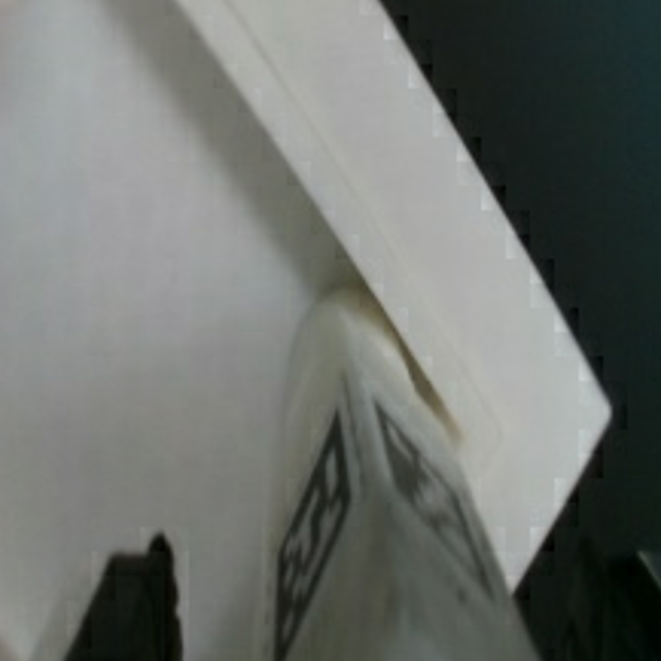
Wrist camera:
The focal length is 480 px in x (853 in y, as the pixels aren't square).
Please compare the surface at column 257, row 50 and the surface at column 117, row 80 and say which is nearer to the camera.

surface at column 257, row 50

From where this photo was taken, how far away is the surface at column 568, row 531? Measure in cm. Just the number.

15.7

Could you work out the distance between the surface at column 568, row 531 and the surface at column 257, row 50? Measure in cm. Just the number.

12.9

the depth at the surface at column 501, row 80? Measure in cm. Just the number.

13.3

Work out how far the surface at column 205, row 181 is from the camera's viewpoint. Measure in cm. Just the number.

13.1

Checking: how far is the surface at column 13, row 41 from my camera right now? Measure in cm. Just the number.

12.3

